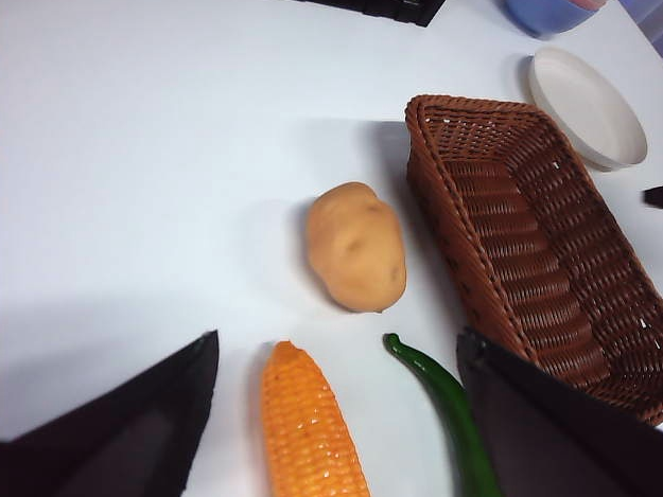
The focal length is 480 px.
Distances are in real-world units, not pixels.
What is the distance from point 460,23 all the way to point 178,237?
0.51 m

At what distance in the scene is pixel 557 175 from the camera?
46.1 cm

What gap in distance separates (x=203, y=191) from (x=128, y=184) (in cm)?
4.8

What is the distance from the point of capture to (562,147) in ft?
1.50

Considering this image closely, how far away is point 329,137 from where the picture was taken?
425 mm

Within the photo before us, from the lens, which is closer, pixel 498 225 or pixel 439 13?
pixel 498 225

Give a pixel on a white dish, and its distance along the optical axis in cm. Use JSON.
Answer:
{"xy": [588, 105], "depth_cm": 68.5}

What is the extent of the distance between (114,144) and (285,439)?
22.5 cm

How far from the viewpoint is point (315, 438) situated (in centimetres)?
24.8

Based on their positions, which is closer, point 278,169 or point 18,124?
point 18,124

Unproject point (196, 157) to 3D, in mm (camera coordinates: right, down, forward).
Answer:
(-99, -67, 355)

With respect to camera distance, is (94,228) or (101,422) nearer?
(101,422)

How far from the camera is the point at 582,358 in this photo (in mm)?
401

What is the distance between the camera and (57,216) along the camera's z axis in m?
0.29

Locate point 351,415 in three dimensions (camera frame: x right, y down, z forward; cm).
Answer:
(1.3, 10.8, 31.1)

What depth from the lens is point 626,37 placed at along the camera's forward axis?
0.92m

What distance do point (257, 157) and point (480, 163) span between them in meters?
0.23

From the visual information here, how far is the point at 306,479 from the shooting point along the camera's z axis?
9.34 inches

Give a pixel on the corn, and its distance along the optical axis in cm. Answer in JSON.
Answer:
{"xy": [310, 428], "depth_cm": 25.1}
